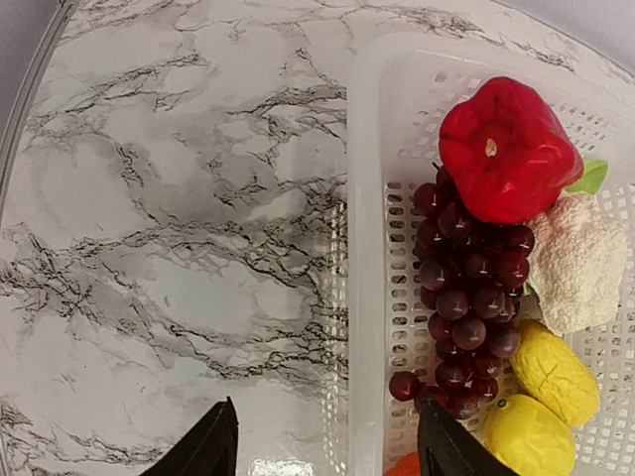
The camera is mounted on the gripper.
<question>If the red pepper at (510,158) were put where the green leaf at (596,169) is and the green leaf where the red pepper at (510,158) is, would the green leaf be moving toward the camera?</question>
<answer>Yes.</answer>
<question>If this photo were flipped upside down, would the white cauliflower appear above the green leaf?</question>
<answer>Yes.</answer>
